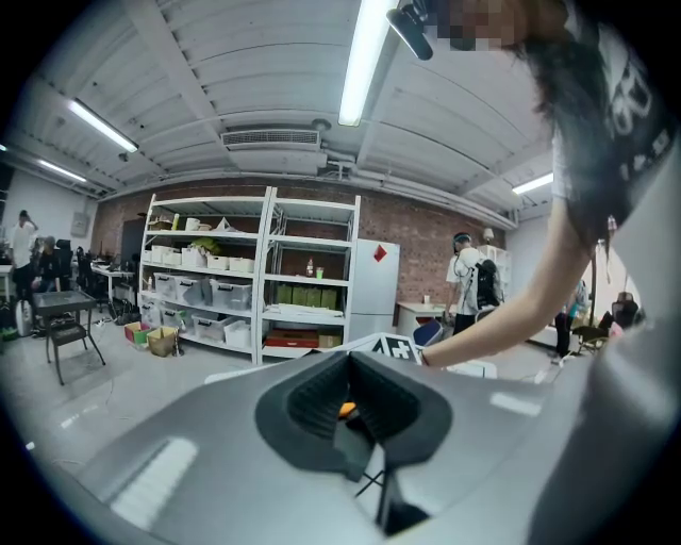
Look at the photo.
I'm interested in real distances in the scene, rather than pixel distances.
The distance separating the spot at pixel (369, 198) and the spot at pixel (443, 308) is roughly 2.10m.
The spot at pixel (213, 336) and the spot at pixel (229, 352) sit about 0.34m from each other.
The image puts the spot at pixel (369, 198) at a depth of 2.45m.
The depth at the spot at pixel (213, 336) is 1.47m.
The estimated distance from the spot at pixel (315, 127) to the spot at pixel (353, 279) is 1.63m.
In camera coordinates, the spot at pixel (315, 127) has a depth of 1.28m.
Out of the spot at pixel (279, 201) and the spot at pixel (443, 308), closest to the camera is the spot at pixel (279, 201).
The spot at pixel (229, 352) is at a depth of 1.66m.
